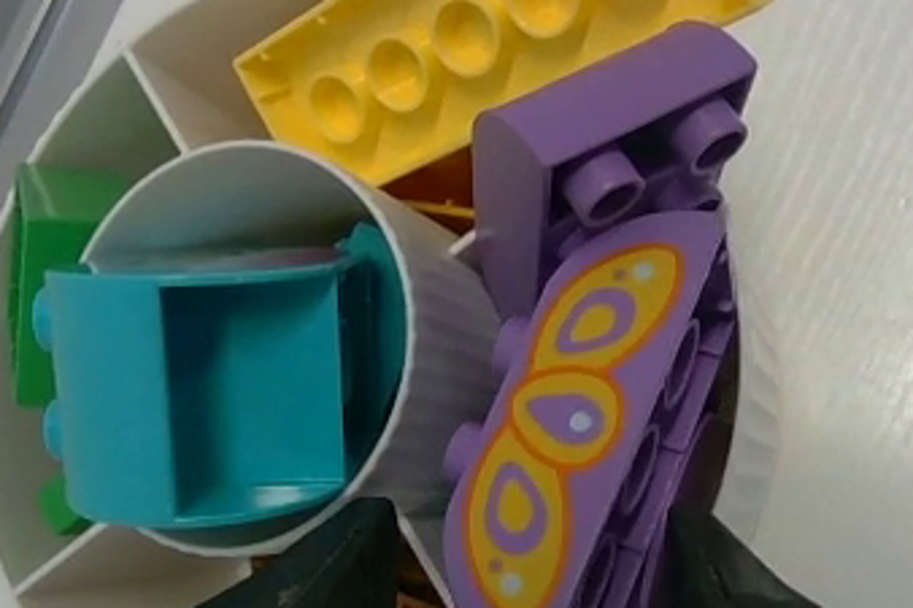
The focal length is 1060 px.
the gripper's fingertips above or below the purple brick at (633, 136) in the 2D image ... Below.
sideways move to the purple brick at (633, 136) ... Right: 0.014 m.
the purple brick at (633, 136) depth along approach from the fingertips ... 0.028 m.
